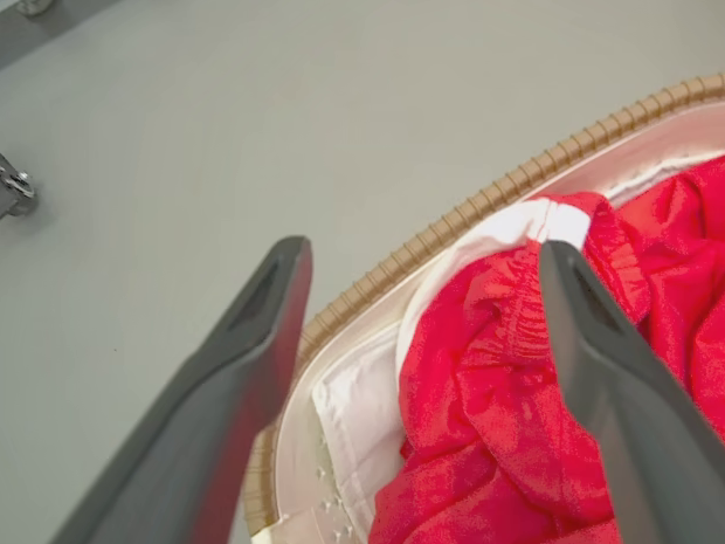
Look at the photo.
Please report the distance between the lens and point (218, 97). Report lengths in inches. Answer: About 18.8 in.
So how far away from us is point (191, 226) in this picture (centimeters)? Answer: About 44.3 cm.
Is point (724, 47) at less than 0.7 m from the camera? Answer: Yes.
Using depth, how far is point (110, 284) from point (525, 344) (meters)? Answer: About 0.339 m.
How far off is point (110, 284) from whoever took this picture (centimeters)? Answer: About 44.1 cm.
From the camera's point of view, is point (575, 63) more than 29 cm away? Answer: Yes.
